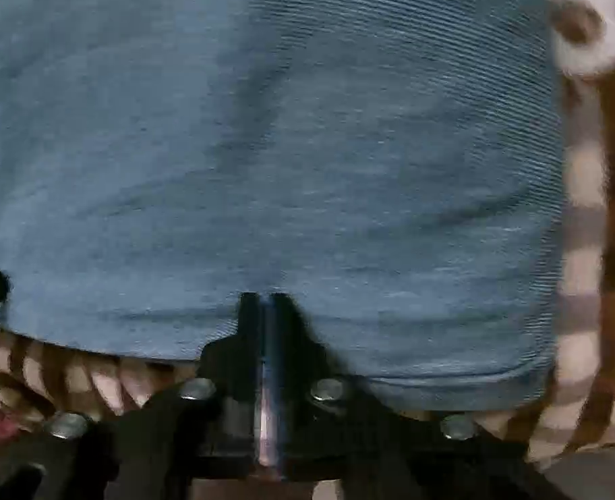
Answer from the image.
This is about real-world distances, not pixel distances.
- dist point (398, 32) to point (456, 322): 7.1 cm.
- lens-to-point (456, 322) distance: 9.9 cm.
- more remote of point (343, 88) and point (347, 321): Point (347, 321).
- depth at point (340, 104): 8.2 cm.
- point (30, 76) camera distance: 9.2 cm.
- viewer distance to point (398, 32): 7.3 cm.
